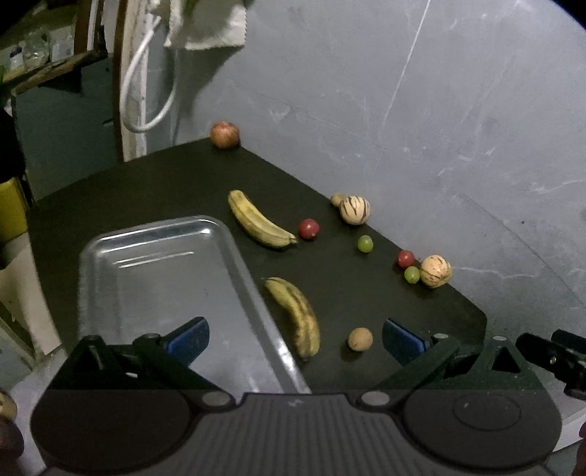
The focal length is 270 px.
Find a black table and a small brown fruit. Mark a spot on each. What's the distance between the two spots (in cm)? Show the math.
Black table: pixel (329, 300), depth ≈ 34.0 cm
Small brown fruit: pixel (360, 339), depth ≈ 28.0 cm
Offset across the image ≈ 4.4 cm
Depth offset = 34.0 − 28.0 = 6.0 cm
Total distance = √(offset across the image² + depth offset²) = √(4.4² + 6.0²) = 7.4 cm
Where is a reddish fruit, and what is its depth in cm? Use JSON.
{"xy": [224, 135], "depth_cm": 51.2}
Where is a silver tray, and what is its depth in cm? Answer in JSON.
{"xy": [154, 271], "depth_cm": 30.0}
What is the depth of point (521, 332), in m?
0.36
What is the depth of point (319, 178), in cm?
49.8
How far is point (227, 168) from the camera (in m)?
0.49
